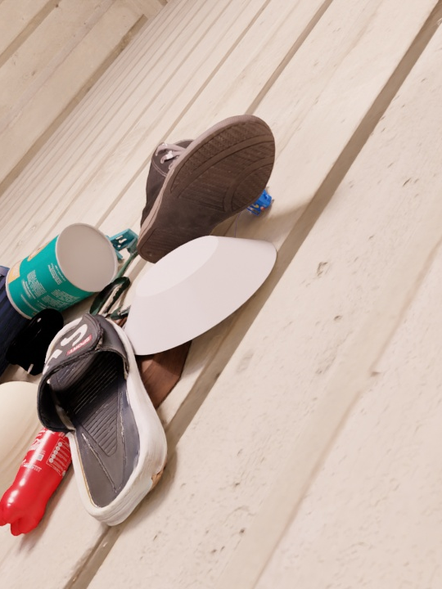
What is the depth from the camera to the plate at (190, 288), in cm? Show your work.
Edge pixels: (129, 338), (271, 243)
Physical size parallel to the image plane ≈ 16.6 cm
Size in pixels = √((271 − 129)² + (338 − 243)²) = 171 px
Focal length ≈ 750 px
Depth = focal length × physical size ÷ size in pixels = 750 × 16.6 ÷ 171 = 72.8 cm
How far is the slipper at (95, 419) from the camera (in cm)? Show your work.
Edge pixels: (58, 330), (144, 496)
Physical size parallel to the image plane ≈ 16.6 cm
Size in pixels = √((144 − 58)² + (496 − 330)²) = 187 px
Depth = focal length × physical size ÷ size in pixels = 750 × 16.6 ÷ 187 = 66.6 cm
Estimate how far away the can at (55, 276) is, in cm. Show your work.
Edge pixels: (15, 309), (109, 239)
Physical size parallel to the image plane ≈ 16.7 cm
Size in pixels = √((109 − 15)² + (309 − 239)²) = 117 px
Depth = focal length × physical size ÷ size in pixels = 750 × 16.7 ÷ 117 = 107.1 cm
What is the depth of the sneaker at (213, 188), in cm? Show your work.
Edge pixels: (142, 213), (275, 143)
Physical size parallel to the image plane ≈ 15.9 cm
Size in pixels = √((275 − 142)² + (213 − 143)²) = 150 px
Depth = focal length × physical size ÷ size in pixels = 750 × 15.9 ÷ 150 = 79.5 cm
